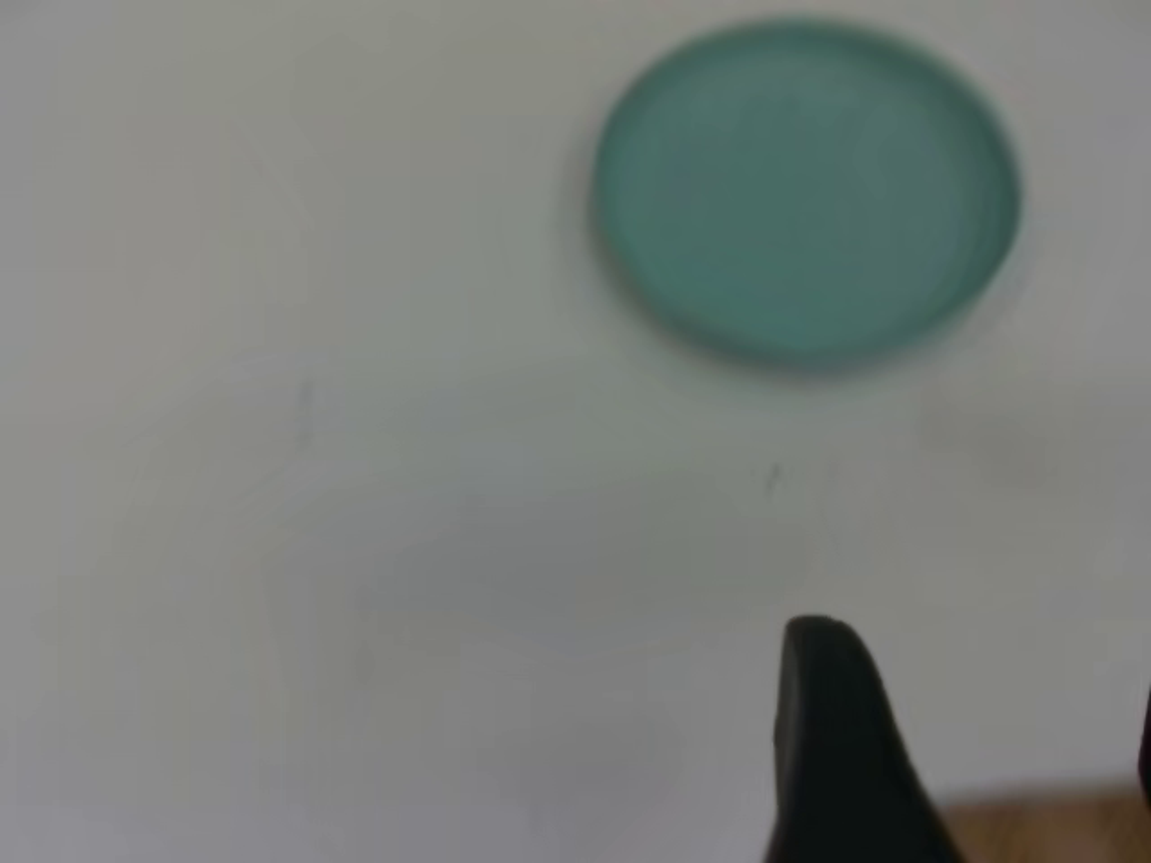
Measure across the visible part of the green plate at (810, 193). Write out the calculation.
True size ≈ 20.0 cm
Edge pixels: (600, 154), (1014, 230)
Size in pixels = √((1014 - 600)² + (230 - 154)²) = 421 px
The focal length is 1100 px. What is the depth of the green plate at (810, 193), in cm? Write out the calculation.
Distance = focal length × true size / size in pixels = 1100 × 20.0 / 421 = 52.3 cm
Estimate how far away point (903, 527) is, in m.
0.464
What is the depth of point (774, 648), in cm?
44.1
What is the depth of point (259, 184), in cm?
55.4
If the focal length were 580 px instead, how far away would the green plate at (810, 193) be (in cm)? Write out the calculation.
Distance = focal length × true size / size in pixels = 580 × 20.0 / 421 = 27.6 cm
